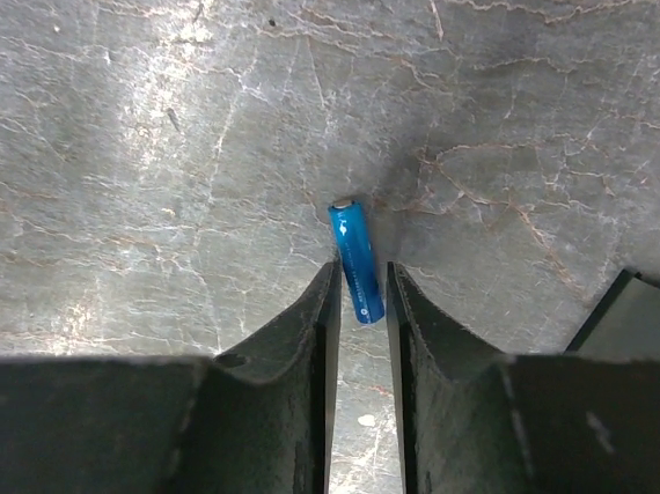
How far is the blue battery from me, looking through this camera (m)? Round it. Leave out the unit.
0.15
